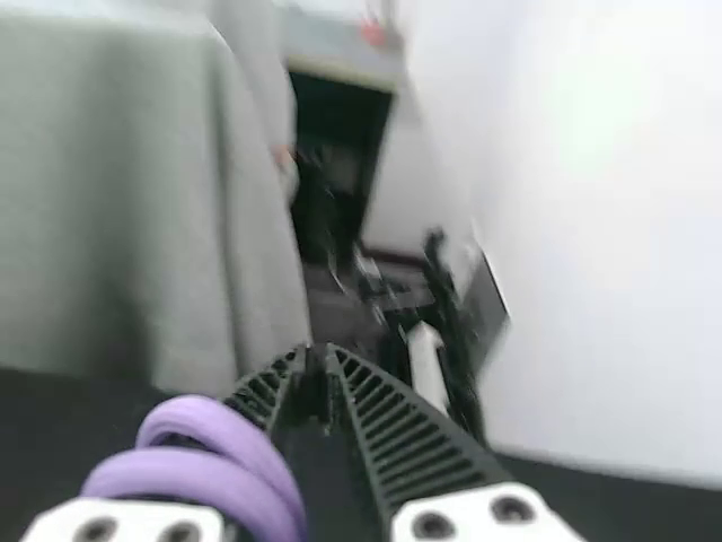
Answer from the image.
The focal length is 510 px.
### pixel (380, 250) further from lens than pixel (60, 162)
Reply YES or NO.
YES

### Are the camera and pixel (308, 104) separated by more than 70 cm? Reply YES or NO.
YES

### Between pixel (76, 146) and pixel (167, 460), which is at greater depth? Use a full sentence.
Of pixel (76, 146) and pixel (167, 460), the more distant from the viewpoint is pixel (76, 146).

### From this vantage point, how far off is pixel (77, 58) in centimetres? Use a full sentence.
From the lens, pixel (77, 58) is about 40.4 cm away.

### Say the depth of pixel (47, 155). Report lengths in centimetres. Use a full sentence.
The camera's distance to pixel (47, 155) comes out to 43.3 cm.

